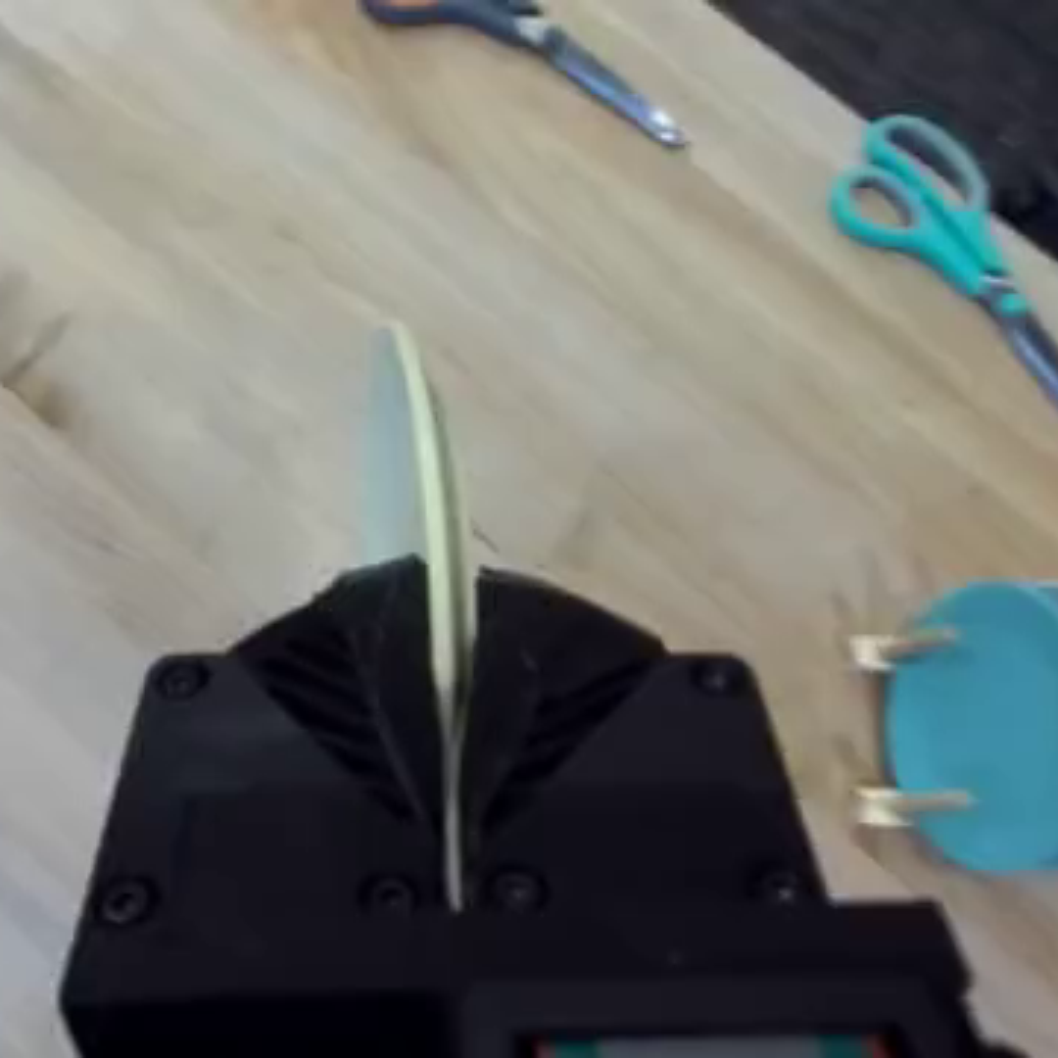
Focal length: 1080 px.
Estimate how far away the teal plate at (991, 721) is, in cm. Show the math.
Physical size ≈ 11.2 cm
Edges: (999, 583), (999, 871)
Size in the image = 871 - 583 = 288 px
Distance = focal length · physical size / size in the image = 1080 · 11.2 / 288 = 42.0 cm
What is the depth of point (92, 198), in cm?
52.6
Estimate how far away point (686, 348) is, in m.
0.533
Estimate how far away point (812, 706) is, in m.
0.491
